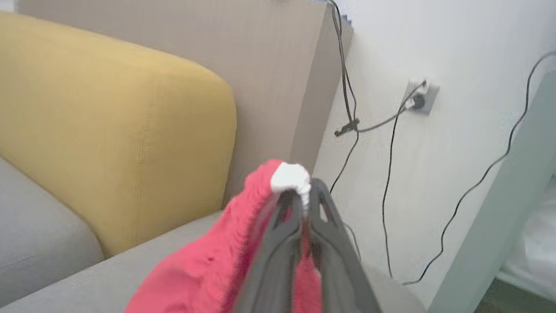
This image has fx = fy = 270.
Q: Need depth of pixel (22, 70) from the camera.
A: Around 0.67 meters.
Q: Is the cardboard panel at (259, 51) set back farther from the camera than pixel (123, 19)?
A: No.
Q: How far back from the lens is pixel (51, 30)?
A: Around 0.70 meters.
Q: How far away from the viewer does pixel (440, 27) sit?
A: Around 0.76 meters.
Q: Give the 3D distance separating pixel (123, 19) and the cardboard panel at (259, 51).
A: Around 0.55 meters.
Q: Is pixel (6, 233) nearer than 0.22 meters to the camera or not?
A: No.
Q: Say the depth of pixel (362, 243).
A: Around 0.95 meters.
